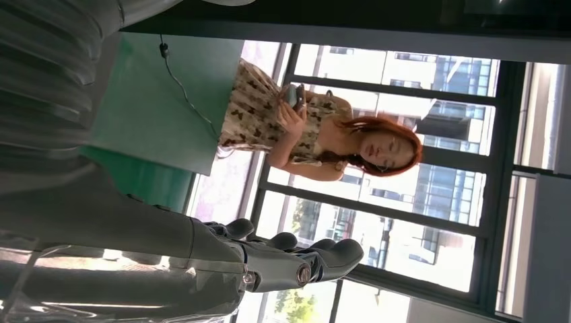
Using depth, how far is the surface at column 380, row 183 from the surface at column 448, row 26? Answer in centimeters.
214.8cm

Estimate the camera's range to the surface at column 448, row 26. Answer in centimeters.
23.7cm

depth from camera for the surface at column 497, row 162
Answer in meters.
2.012m

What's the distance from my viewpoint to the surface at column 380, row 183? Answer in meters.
2.278m

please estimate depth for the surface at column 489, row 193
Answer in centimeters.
199.4cm

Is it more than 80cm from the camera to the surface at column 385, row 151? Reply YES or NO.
YES

